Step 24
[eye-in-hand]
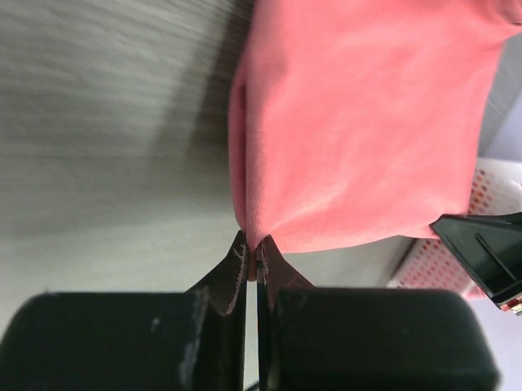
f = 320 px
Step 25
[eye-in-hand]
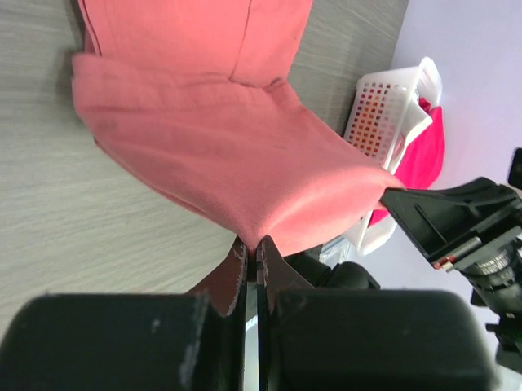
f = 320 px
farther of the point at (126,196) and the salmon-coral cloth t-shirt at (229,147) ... the point at (126,196)
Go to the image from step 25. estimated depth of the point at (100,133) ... 0.215 meters
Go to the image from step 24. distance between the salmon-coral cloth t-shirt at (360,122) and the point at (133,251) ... 0.145 meters
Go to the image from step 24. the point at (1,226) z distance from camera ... 0.108 meters
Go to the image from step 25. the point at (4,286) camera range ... 0.226 meters
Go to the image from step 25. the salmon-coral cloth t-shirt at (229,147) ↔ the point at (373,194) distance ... 0.142 meters
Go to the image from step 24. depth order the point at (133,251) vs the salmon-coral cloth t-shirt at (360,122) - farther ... the salmon-coral cloth t-shirt at (360,122)
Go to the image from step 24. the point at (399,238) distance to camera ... 0.492 meters
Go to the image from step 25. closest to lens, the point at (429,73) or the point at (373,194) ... the point at (373,194)
